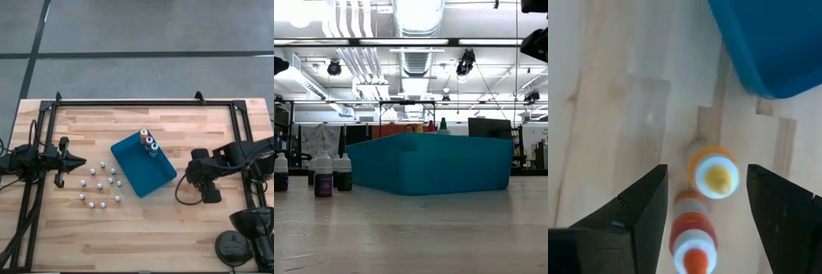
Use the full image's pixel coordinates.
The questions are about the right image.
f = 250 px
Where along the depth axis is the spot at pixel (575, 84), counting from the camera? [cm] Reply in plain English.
The range from the camera to the spot at pixel (575, 84) is 24.0 centimeters.

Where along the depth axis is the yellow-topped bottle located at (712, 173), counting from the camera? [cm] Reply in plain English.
The range from the camera to the yellow-topped bottle located at (712, 173) is 14.7 centimeters.

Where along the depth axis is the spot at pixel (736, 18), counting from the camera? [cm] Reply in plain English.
The range from the camera to the spot at pixel (736, 18) is 23.9 centimeters.

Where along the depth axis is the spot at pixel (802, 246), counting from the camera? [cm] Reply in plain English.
The range from the camera to the spot at pixel (802, 246) is 6.7 centimeters.

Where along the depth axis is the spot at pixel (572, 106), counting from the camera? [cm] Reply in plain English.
The range from the camera to the spot at pixel (572, 106) is 24.1 centimeters.

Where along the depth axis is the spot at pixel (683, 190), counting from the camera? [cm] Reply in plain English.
The range from the camera to the spot at pixel (683, 190) is 24.8 centimeters.

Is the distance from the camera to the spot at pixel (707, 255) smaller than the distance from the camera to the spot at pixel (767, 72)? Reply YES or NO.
YES.

